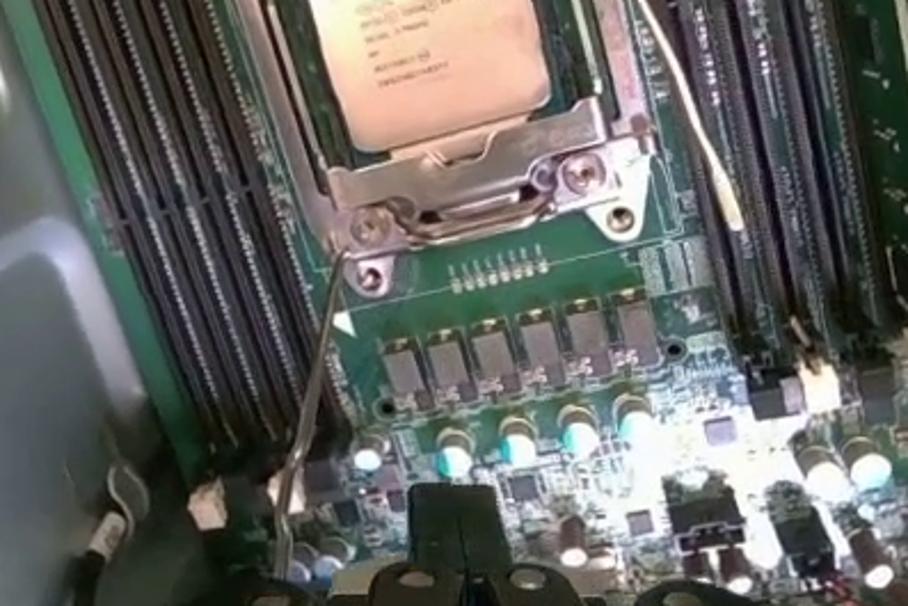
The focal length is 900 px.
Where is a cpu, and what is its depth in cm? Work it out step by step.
Location: (428, 26)
Endpoints: (325, 60), (533, 6)
Apparent size = sqrt((533 - 325)^2 + (60 - 6)^2) = 215 px
True size ≈ 4.3 cm
Depth = focal length * true size / apparent size = 900 * 4.3 / 215 = 18.0 cm
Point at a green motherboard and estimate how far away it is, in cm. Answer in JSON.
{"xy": [570, 337], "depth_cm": 20.0}
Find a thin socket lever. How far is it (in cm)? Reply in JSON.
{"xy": [662, 40], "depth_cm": 17.7}
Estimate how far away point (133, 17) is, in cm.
19.8
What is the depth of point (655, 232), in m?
0.193
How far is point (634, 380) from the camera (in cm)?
20.3
